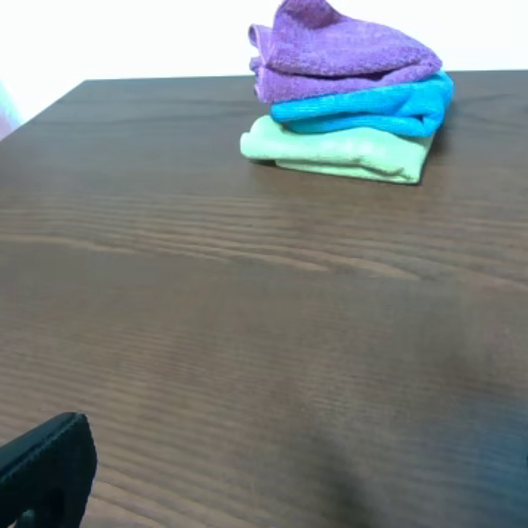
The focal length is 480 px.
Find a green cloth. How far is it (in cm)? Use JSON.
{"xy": [355, 153], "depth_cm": 39.2}
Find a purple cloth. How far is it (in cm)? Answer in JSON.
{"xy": [330, 53], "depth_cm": 38.0}
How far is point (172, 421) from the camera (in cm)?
26.3
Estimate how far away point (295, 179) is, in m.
0.429
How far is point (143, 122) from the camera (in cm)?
56.9
